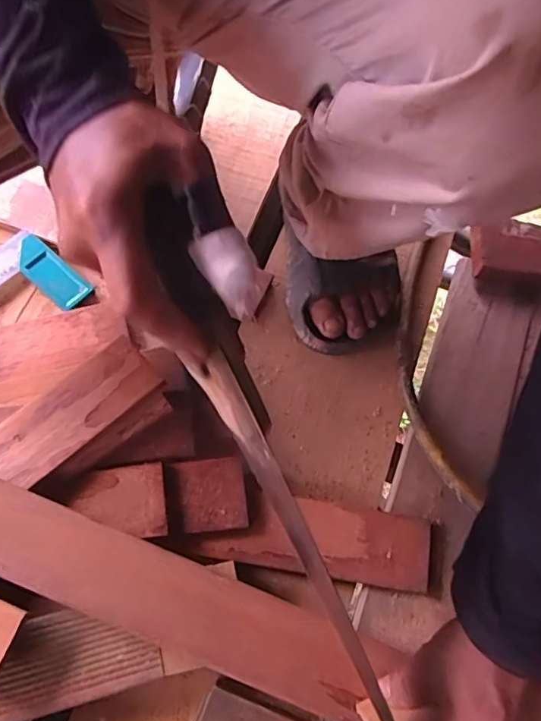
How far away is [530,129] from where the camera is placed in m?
0.20

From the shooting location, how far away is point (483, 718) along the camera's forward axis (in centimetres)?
30.9

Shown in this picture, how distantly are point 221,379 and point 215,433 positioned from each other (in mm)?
250

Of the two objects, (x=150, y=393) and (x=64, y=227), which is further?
(x=150, y=393)

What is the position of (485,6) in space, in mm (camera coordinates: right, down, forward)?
(69, -113, 180)

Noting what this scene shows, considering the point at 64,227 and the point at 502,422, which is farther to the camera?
the point at 502,422

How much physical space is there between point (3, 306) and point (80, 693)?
38.7 cm

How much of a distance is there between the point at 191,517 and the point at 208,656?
111 mm

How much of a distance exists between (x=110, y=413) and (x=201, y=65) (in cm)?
42.6

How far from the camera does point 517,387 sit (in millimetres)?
560

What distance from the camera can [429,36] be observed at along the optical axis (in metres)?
0.20

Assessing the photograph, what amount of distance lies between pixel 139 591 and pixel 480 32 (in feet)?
1.33

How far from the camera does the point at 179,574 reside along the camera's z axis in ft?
1.35

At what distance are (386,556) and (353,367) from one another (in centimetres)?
19.9

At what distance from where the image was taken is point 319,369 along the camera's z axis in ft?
1.85

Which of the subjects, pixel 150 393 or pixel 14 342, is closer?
pixel 150 393

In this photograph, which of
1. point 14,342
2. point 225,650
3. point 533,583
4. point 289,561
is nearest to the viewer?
point 533,583

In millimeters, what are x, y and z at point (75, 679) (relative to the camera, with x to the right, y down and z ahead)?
(-150, 246, 382)

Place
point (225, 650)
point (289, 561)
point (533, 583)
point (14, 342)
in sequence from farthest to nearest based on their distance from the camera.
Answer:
point (14, 342), point (289, 561), point (225, 650), point (533, 583)

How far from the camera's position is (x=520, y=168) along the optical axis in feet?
0.72

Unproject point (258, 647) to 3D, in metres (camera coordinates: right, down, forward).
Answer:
(-0.009, 0.221, 0.389)

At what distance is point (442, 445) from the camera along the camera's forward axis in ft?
1.66

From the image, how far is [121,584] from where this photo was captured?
40.2 cm
